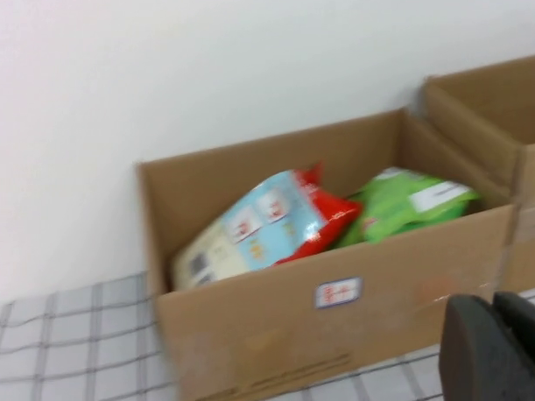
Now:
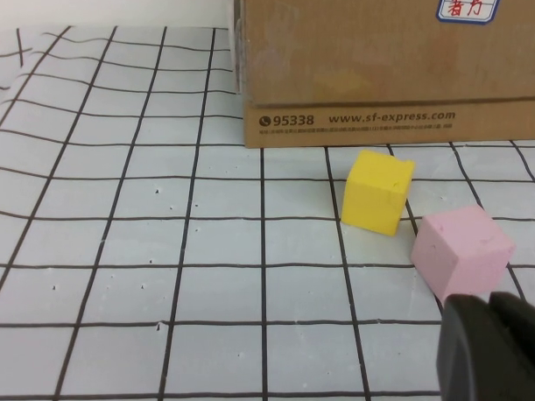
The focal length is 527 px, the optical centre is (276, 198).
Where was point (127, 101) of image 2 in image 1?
[75, 388]
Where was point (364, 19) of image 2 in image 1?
[260, 325]
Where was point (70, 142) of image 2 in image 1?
out of view
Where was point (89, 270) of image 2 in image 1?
out of view
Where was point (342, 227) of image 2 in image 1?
out of view
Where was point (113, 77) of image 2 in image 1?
[58, 361]
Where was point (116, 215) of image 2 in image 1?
out of view
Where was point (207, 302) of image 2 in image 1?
out of view
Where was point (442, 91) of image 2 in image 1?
[334, 345]
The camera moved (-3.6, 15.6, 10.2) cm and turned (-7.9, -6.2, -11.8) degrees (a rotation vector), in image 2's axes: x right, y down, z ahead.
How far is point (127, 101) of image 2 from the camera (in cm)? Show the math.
Match in image 1: (75, 388)
Lens distortion: small
Corrected for the turn = (75, 388) rotated by (7.9, 6.2, 11.8) degrees = (118, 269)
Disparity in y = 269 - 101 = 168 px
Pixels from centre = 269 - 198 = 71 px
Depth = (focal length × move down - pixels from centre × move ahead) / disparity = (527 × 15.6 - 71 × 10.2) / 168 = (8221.2 - 724.2) / 168 = 7497 / 168 = 44.6 cm
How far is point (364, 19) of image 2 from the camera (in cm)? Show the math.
Match in image 1: (260, 325)
Lens distortion: small
Corrected for the turn = (260, 325) rotated by (7.9, 6.2, 11.8) degrees = (299, 251)
Disparity in y = 251 - 19 = 232 px
Pixels from centre = 251 - 198 = 53 px
Depth = (focal length × move down - pixels from centre × move ahead) / disparity = (527 × 15.6 - 53 × 10.2) / 232 = (8221.2 - 540.6) / 232 = 7680.6 / 232 = 33.1 cm
